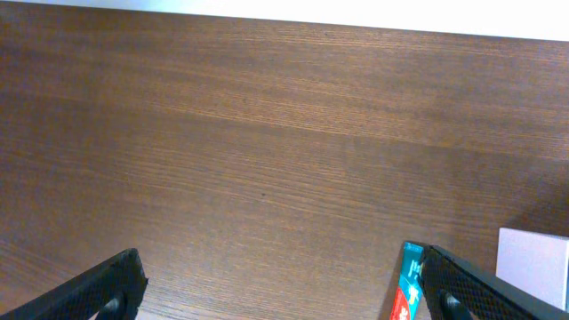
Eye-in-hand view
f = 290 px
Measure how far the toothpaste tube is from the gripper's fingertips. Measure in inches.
11.5 in
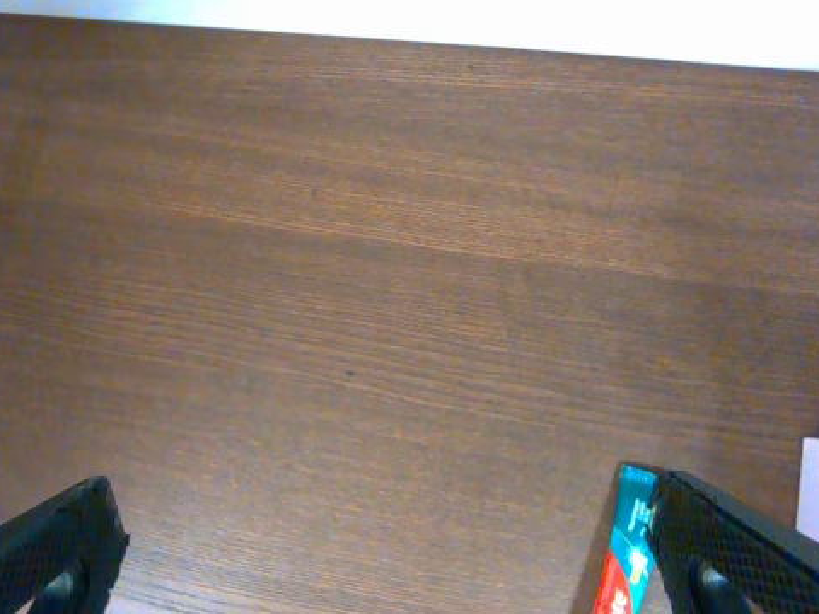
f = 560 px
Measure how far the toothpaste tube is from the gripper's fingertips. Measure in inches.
11.5 in
